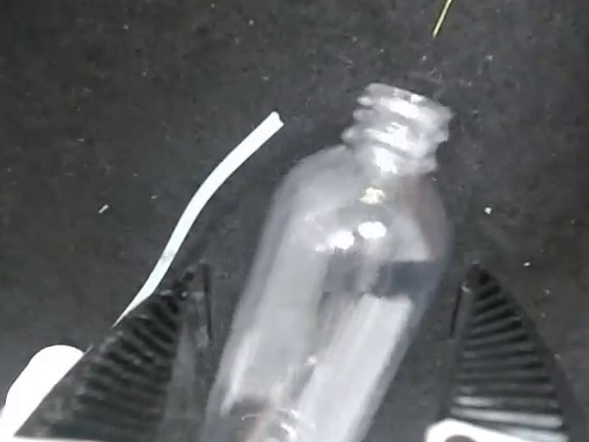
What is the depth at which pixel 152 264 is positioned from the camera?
0.495 ft

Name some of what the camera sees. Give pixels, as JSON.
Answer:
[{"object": "uncapped bottle", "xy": [331, 322]}]

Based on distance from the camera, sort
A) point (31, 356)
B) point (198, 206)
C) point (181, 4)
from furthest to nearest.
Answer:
point (31, 356) → point (198, 206) → point (181, 4)

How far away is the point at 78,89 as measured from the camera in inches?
5.06

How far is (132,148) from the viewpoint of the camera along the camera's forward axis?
0.444 feet

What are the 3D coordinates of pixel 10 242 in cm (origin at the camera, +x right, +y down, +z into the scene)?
(-8.1, 0.6, 14.7)

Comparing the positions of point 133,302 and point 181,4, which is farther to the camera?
point 133,302

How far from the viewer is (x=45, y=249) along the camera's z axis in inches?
5.84

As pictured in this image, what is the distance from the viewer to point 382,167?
0.428ft

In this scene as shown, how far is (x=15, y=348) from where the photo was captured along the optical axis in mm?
164

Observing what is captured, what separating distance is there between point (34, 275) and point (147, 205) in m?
0.042

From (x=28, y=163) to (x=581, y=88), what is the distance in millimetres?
142

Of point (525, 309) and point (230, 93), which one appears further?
point (525, 309)

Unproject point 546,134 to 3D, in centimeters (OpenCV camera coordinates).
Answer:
(6.4, -2.2, 13.7)

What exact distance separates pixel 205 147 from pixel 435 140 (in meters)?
0.059

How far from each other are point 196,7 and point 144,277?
0.076 m

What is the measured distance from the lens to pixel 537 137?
13.7 cm

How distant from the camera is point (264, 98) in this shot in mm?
130
